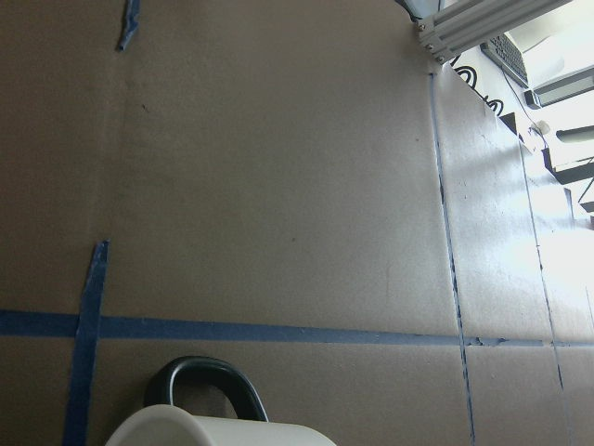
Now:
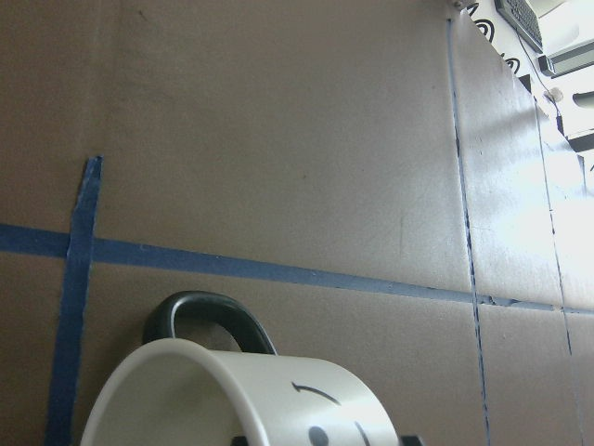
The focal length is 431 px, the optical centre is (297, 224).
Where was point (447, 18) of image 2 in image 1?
[429, 72]
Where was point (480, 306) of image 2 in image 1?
[467, 348]
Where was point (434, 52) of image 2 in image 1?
[417, 106]
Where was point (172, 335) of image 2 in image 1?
[169, 400]
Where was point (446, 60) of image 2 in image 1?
[429, 113]
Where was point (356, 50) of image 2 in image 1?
[342, 114]
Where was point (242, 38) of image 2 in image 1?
[235, 117]
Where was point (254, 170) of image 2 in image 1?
[246, 238]
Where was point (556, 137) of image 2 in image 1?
[541, 173]
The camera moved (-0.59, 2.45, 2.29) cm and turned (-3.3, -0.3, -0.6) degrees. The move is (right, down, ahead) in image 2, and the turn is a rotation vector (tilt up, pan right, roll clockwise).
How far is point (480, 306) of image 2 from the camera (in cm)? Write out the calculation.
Same point in image 1: (467, 348)
Lens distortion: small
Corrected for the turn = (467, 348) rotated by (3.3, 0.3, 0.6) degrees = (466, 324)
Disparity in y = 324 − 306 = 18 px
Pixels from centre = 324 − 224 = 100 px
Depth = (focal length × move down − pixels from centre × move ahead) ÷ disparity = (431 × 2.45 − 100 × 2.29) ÷ 18 = (1055.95 − 229) ÷ 18 = 826.95 ÷ 18 = 45.9 cm
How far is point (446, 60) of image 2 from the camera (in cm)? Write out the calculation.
Same point in image 1: (429, 113)
Lens distortion: small
Corrected for the turn = (429, 113) rotated by (3.3, 0.3, 0.6) degrees = (435, 87)
Disparity in y = 87 − 60 = 27 px
Pixels from centre = 87 − 224 = -137 px
Depth = (focal length × move down − pixels from centre × move ahead) ÷ disparity = (431 × 2.45 − (-137) × 2.29) ÷ 27 = (1055.95 − (-313.73)) ÷ 27 = 1369.68 ÷ 27 = 50.7 cm
